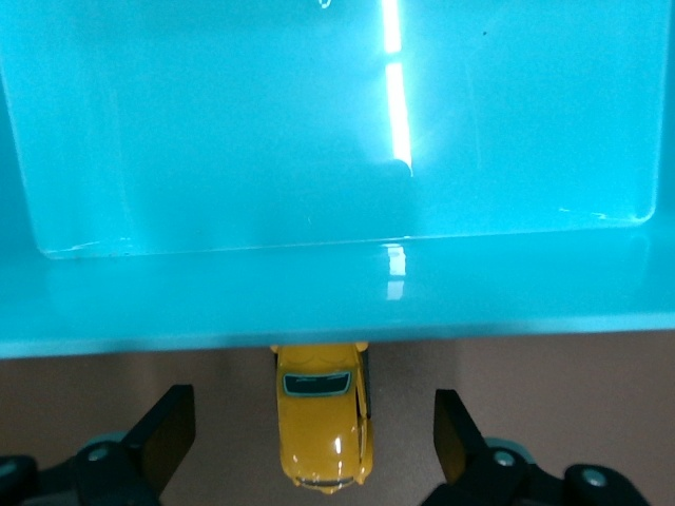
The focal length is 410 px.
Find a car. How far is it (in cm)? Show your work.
Position in the image: (322, 432)
Edge pixels: (279, 421), (369, 415)
Apparent size = sqrt((369 - 279)^2 + (421 - 415)^2) = 90 px
Physical size: about 4.3 cm
Depth = focal length * physical size / apparent size = 410 * 4.3 / 90 = 19.6 cm
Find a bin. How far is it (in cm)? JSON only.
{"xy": [316, 137], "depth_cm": 19.1}
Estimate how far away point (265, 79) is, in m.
0.187
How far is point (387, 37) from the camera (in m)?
0.182
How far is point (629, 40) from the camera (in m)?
0.181
